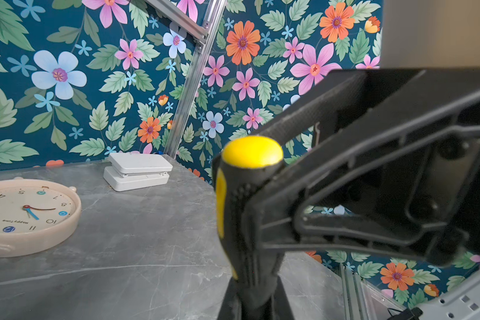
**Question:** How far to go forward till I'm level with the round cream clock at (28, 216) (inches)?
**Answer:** Approx. 6.8 in

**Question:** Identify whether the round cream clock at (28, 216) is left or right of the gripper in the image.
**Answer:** Left

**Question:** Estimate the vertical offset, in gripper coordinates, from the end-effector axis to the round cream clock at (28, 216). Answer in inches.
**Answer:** 3.6 in down

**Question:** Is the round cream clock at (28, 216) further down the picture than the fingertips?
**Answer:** No

